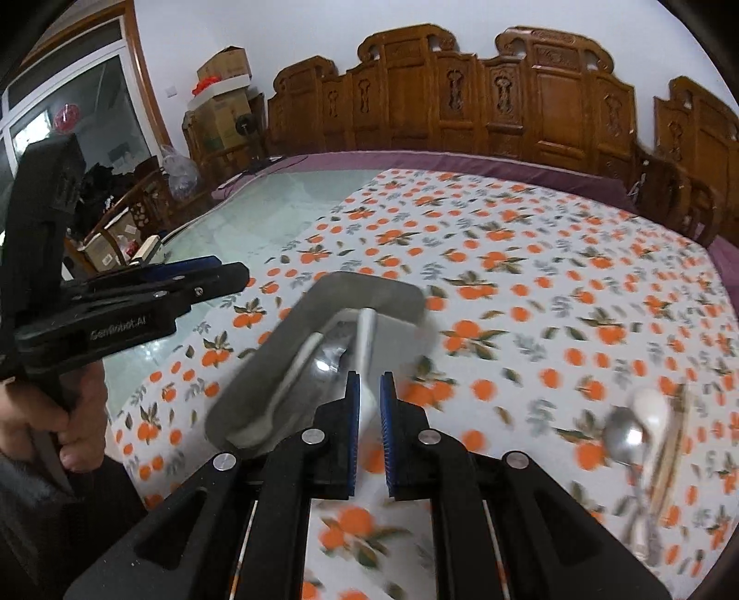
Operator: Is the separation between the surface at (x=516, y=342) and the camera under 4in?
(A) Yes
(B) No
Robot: B
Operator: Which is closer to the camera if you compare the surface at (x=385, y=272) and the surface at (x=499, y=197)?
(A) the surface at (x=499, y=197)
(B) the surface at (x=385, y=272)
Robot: B
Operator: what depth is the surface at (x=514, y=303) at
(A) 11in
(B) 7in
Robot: A
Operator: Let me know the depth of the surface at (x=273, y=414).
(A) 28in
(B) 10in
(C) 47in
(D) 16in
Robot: B
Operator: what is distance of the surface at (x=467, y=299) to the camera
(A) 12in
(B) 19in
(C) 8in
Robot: A
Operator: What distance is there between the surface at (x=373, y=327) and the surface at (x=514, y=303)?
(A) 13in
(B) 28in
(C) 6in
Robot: C
